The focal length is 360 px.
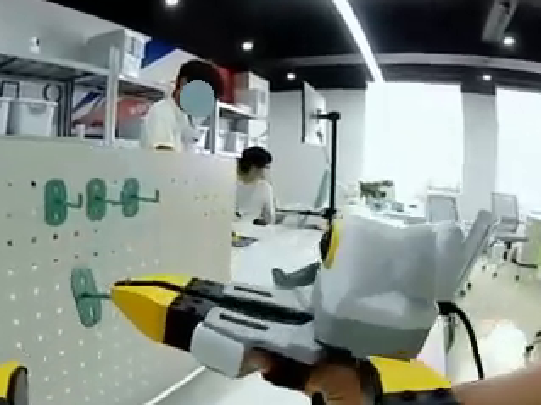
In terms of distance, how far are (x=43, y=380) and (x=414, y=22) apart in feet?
15.329

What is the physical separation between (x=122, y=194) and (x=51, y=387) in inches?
9.21

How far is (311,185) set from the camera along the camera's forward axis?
5377mm

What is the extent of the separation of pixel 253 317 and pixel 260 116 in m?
4.926

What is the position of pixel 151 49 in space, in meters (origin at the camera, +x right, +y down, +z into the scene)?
(-1.297, -1.771, 3.699)

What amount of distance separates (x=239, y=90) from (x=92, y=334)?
4880 mm

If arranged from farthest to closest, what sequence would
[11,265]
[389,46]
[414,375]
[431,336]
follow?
[389,46], [431,336], [11,265], [414,375]

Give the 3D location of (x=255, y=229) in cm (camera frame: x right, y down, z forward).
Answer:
(-8.5, 15.3, 203.6)

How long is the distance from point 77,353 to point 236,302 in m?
0.242

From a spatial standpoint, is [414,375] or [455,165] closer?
[414,375]

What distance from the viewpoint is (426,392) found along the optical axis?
3.35 inches

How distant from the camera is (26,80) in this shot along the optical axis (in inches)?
89.97

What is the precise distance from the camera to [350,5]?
9.433ft

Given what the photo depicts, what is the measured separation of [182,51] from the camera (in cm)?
422.3

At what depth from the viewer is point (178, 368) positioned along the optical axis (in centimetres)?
51.1

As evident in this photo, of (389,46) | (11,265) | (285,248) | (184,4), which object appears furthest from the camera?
(389,46)

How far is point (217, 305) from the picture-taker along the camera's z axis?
20.6cm

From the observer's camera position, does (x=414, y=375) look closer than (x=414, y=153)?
Yes

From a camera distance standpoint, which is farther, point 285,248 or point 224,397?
point 285,248

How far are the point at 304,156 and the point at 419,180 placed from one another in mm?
1932

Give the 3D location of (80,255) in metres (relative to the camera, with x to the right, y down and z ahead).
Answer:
(-0.191, 0.055, 0.325)

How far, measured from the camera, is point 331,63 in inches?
204.38

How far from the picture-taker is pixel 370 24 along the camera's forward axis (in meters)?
3.994
